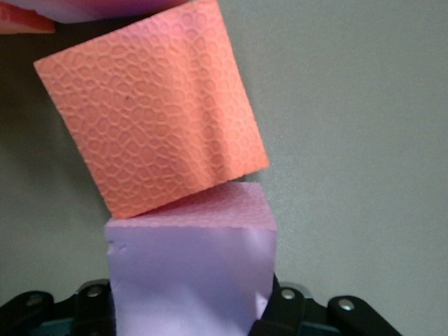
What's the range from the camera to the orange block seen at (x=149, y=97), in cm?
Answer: Maybe 9.9cm.
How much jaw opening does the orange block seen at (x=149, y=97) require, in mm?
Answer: Around 56mm across.
